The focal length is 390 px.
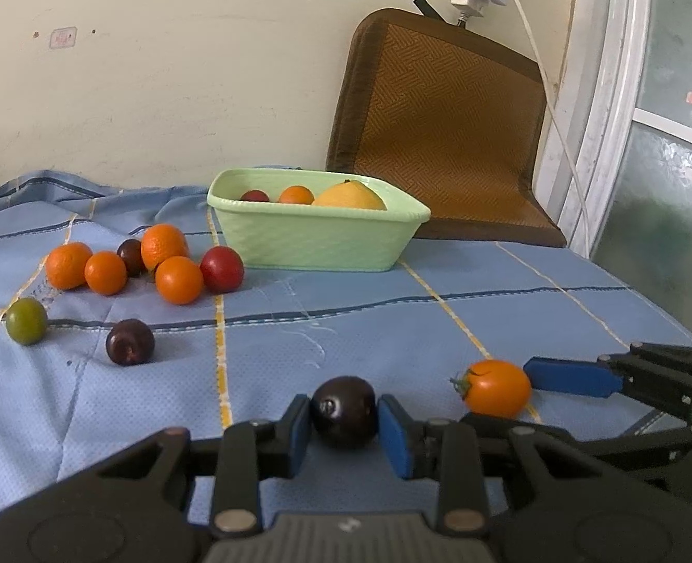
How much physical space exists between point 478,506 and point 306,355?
15.2 cm

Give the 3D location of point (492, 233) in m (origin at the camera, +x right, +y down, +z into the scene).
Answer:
(0.189, -0.064, 0.476)

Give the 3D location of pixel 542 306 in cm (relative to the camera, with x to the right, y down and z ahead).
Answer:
(17.0, 1.9, 30.5)

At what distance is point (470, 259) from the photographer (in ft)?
1.237

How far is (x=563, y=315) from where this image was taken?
0.297m

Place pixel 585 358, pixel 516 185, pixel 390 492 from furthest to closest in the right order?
pixel 516 185
pixel 585 358
pixel 390 492

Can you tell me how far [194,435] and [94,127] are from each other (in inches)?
15.79

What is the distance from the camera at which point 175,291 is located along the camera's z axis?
0.217m

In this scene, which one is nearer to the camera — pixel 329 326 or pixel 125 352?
pixel 125 352

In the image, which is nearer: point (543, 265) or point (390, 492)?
point (390, 492)

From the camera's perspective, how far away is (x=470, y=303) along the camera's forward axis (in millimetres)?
288

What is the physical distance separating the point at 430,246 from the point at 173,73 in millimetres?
352

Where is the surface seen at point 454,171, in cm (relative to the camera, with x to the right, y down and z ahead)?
(16.2, -16.7, 55.1)

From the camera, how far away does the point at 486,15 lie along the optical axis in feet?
1.485

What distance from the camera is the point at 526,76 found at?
1.661 feet

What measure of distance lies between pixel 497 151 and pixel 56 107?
24.62 inches

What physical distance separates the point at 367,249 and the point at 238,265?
99 millimetres

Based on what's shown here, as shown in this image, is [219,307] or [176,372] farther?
[219,307]

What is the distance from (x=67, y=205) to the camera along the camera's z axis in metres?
0.356

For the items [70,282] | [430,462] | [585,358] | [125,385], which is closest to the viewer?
[430,462]

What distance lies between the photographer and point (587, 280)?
15.23 inches

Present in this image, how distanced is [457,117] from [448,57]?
0.299 ft

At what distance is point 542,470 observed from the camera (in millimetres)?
69
